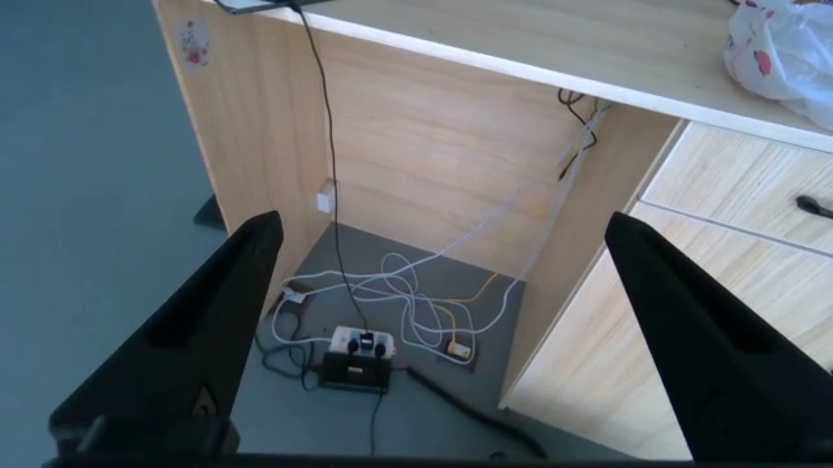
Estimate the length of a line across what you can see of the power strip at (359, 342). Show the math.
Real size: about 18.1 cm
Edge pixels: (332, 338), (394, 347)
Size in the image = sqrt((394 - 332)^2 + (347 - 338)^2) = 63 px
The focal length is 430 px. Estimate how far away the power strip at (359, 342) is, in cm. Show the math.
Distance from the camera = focal length * real size / size in the image = 430 * 18.1 / 63 = 123.5 cm
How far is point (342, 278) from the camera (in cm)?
142.1
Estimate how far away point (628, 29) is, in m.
0.642
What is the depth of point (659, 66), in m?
0.563
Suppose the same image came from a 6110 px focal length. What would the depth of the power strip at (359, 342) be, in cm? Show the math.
Distance from the camera = focal length * real size / size in the image = 6110 * 18.1 / 63 = 1755.4 cm
